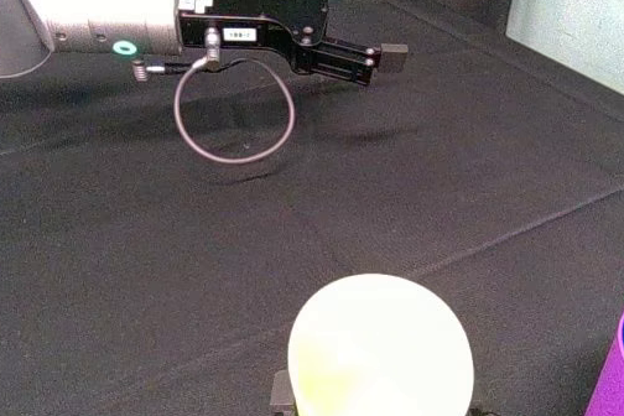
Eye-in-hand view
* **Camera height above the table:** 21.5cm
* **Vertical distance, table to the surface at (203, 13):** 11.2cm
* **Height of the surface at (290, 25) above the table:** 10.4cm
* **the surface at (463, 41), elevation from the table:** 0.0cm
